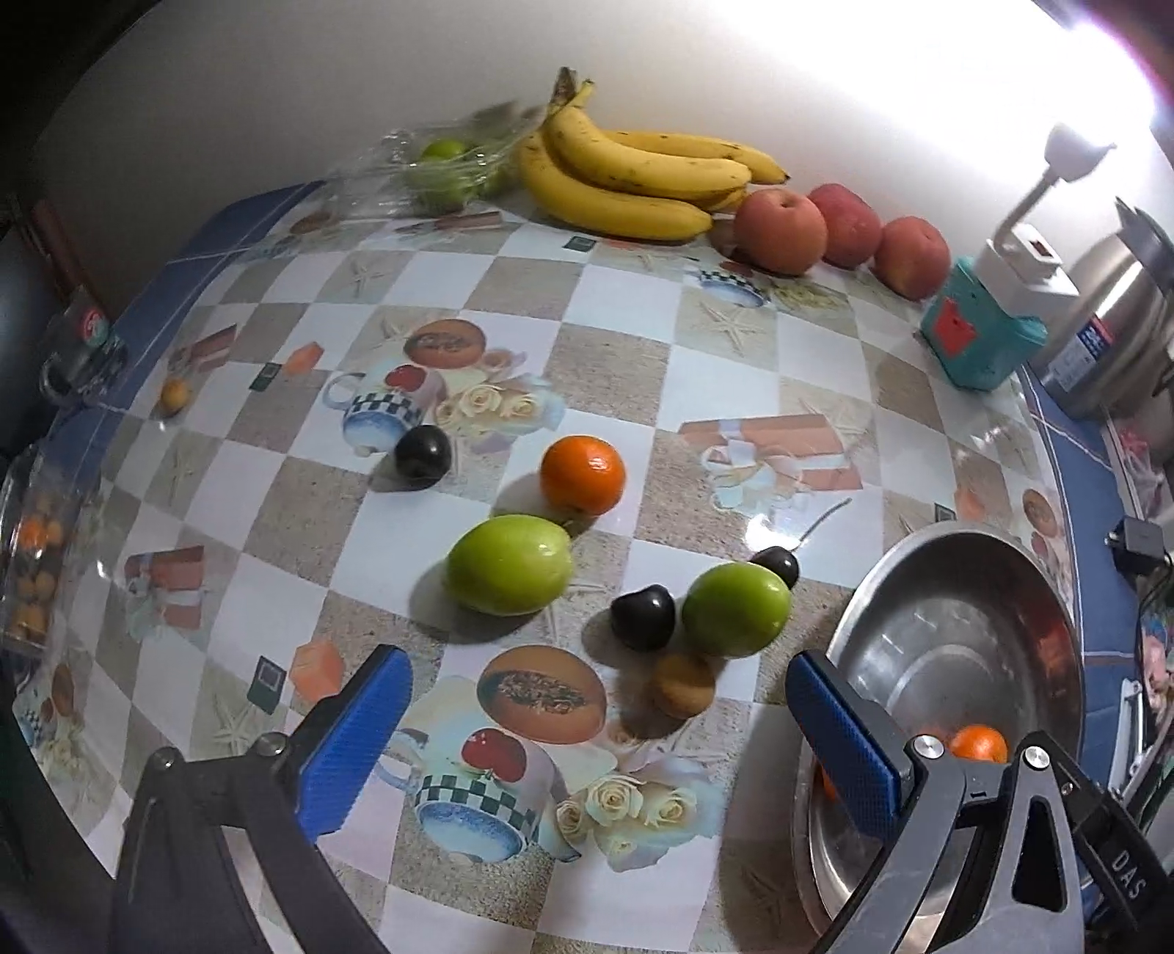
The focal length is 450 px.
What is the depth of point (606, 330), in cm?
25.2
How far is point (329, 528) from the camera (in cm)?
19.9
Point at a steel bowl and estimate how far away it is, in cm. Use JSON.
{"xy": [955, 634], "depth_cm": 18.5}
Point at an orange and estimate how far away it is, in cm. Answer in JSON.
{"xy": [580, 475], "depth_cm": 17.9}
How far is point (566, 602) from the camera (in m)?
0.191
